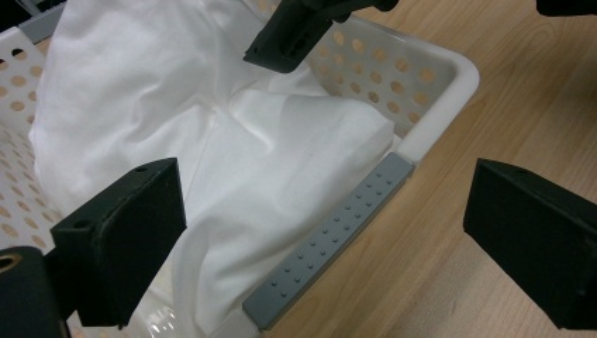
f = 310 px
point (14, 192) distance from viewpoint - 0.17 m
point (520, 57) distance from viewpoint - 0.26 m
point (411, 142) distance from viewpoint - 0.12 m
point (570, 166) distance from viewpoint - 0.20 m
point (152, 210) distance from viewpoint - 0.08 m
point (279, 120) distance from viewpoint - 0.17 m
